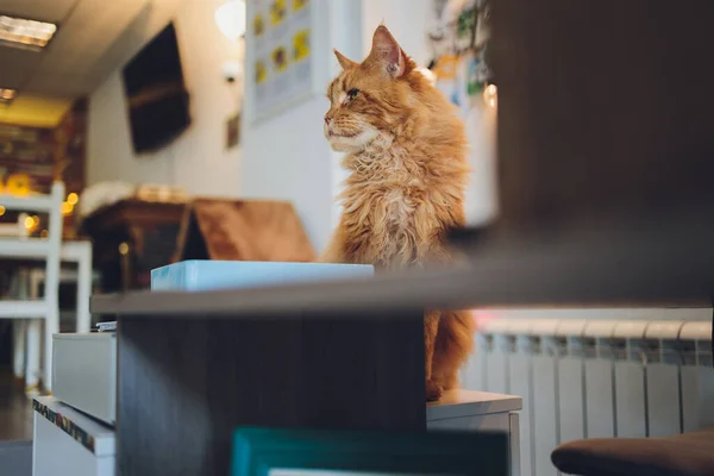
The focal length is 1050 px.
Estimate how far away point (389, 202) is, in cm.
151.0
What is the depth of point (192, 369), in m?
1.433
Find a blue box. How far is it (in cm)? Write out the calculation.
Location: (249, 274)
Edge pixels: (151, 276), (373, 269)
Span in pixels = √((373 − 151)² + (276 − 269)²) = 222 px
Actual span ≈ 27.9 cm
Depth = focal length × actual span / span in pixels = 1050 × 27.9 / 222 = 132.0 cm
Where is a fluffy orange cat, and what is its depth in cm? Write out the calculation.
Location: (400, 183)
Edge pixels: (375, 33), (439, 394)
Span in pixels = √((439 − 375)² + (394 − 33)²) = 367 px
Actual span ≈ 53.3 cm
Depth = focal length × actual span / span in pixels = 1050 × 53.3 / 367 = 152.5 cm
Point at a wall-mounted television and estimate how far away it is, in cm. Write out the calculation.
Location: (156, 93)
Edge pixels: (152, 150), (169, 24)
Span in pixels = √((169 − 152)² + (150 − 24)²) = 127 px
Actual span ≈ 52.1 cm
Depth = focal length × actual span / span in pixels = 1050 × 52.1 / 127 = 430.7 cm
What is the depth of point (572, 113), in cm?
101.3
